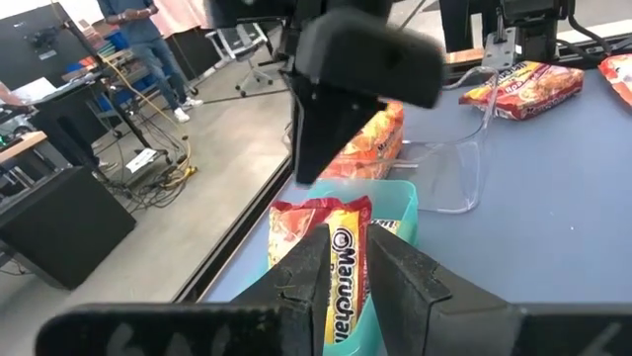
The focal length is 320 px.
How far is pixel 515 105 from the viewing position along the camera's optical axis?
1.435 ft

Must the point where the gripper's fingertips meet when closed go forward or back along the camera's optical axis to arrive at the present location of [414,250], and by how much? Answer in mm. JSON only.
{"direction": "back", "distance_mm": 26}

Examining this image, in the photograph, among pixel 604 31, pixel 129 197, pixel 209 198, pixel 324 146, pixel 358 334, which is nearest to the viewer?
pixel 324 146

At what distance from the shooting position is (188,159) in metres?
3.037

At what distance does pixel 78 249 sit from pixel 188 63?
150.93 inches

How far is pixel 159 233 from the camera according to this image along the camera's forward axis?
2.207 m

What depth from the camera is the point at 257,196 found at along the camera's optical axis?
512 millimetres

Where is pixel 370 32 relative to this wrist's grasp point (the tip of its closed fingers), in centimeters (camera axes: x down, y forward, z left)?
(-7.3, 0.7, -0.9)

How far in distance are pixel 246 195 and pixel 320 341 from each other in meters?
2.179

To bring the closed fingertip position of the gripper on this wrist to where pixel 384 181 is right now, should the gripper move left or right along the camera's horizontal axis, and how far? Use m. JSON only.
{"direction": "right", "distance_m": 0.062}

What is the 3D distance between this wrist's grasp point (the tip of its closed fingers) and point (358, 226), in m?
0.161

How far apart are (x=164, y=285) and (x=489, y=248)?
6.081ft

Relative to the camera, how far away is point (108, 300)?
1851mm

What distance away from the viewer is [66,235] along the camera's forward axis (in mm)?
2027

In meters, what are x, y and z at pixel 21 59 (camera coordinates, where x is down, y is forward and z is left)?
(-0.891, 2.337, 2.194)

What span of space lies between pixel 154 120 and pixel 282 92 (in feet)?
6.333

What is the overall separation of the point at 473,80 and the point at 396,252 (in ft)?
1.942

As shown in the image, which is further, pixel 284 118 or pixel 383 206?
pixel 284 118

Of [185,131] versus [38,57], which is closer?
[38,57]

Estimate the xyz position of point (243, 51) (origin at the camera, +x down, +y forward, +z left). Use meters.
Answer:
(-1.555, 3.847, 0.910)

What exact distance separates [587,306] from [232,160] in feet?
9.122

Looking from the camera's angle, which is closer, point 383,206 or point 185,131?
point 383,206

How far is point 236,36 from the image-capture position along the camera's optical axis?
12.359 feet

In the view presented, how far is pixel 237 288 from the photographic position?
0.396m

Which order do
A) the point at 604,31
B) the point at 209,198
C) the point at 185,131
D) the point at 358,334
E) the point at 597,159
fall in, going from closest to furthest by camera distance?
the point at 358,334 < the point at 597,159 < the point at 604,31 < the point at 209,198 < the point at 185,131

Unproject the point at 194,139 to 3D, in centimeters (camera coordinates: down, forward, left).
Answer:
(-43.9, 342.5, 133.9)

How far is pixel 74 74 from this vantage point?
266.7 cm
